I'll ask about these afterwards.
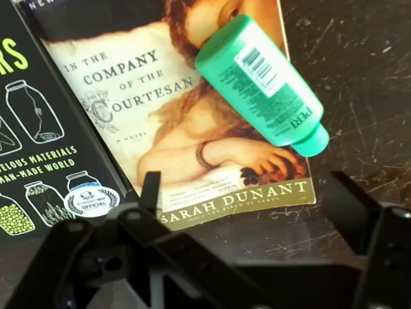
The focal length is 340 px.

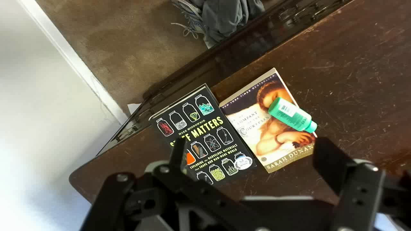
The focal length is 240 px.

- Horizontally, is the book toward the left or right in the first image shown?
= left
